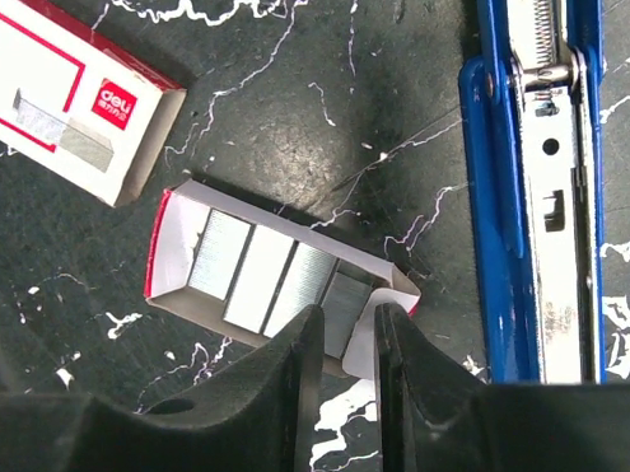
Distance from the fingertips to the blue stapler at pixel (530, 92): 7.8 centimeters.
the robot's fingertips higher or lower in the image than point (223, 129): Lower.
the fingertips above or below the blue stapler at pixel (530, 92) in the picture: Below.
